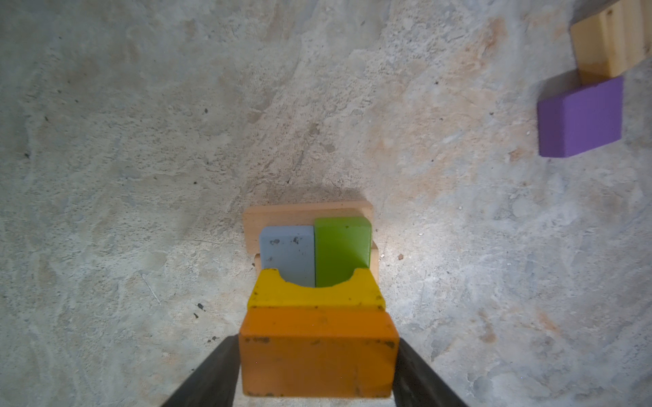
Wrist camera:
To bring the camera into contact with one of the light-blue bar located at 287,252 or the orange bar located at 318,355, which needs less travel? The orange bar.
If the camera were focused on the light-blue bar located at 287,252, would switching to the orange bar located at 318,355 mean focusing nearer? Yes.
